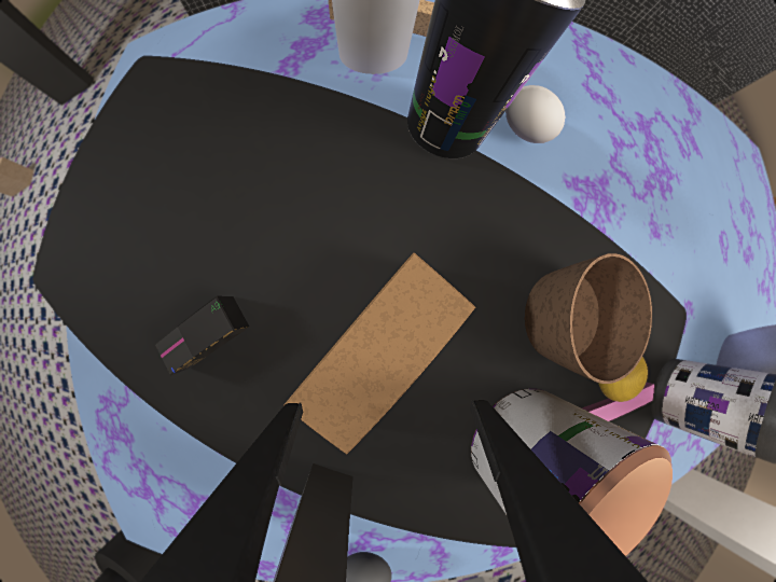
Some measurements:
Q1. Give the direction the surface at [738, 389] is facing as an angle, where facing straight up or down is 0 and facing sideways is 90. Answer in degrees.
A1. 90 deg.

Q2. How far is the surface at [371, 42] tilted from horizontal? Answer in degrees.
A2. 89 deg.

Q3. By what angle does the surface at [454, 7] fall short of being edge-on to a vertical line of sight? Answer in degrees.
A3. 0 deg.

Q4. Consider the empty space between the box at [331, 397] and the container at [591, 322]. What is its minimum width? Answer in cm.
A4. 4.6 cm.

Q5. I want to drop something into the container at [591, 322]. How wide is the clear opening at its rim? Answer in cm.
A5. 6.8 cm.

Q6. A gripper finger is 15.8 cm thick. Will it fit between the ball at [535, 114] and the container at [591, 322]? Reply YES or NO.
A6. NO.

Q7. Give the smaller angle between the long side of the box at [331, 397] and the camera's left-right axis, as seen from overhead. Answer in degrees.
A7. 50 deg.

